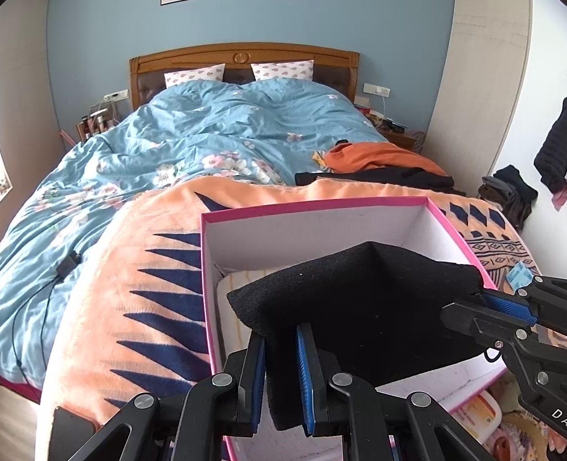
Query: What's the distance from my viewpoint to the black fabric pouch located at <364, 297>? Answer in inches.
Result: I'd estimate 5.4 in.
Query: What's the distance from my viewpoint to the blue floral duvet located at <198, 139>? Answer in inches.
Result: I'd estimate 33.7 in.
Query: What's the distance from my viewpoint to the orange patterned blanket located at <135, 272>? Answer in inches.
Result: I'd estimate 12.6 in.
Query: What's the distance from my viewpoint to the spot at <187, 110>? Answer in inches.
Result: I'd estimate 48.9 in.
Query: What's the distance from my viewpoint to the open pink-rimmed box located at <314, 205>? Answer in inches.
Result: I'd estimate 11.2 in.
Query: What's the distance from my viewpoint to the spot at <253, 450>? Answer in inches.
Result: I'd estimate 6.9 in.
